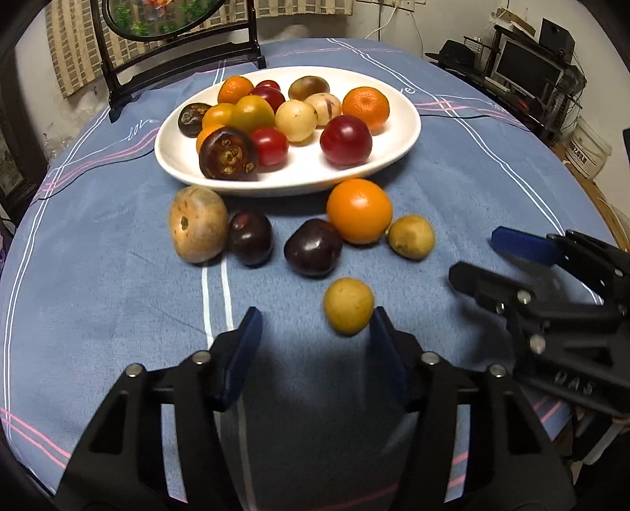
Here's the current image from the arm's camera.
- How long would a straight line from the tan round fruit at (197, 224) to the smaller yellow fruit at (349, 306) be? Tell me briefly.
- Looks like 9.1 centimeters.
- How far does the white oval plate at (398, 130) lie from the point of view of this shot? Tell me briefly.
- Close to 20.1 centimeters.
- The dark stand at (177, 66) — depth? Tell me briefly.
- It's roughly 35.2 centimeters from the lens.
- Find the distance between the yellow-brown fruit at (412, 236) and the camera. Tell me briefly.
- 12.8 centimeters, roughly.
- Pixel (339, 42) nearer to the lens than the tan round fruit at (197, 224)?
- Nope
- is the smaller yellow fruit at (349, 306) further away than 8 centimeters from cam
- Yep
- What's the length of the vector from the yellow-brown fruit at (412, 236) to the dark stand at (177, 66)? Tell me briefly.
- Estimated: 57.9 centimeters.
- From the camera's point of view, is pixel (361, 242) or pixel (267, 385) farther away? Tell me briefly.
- That's pixel (361, 242).
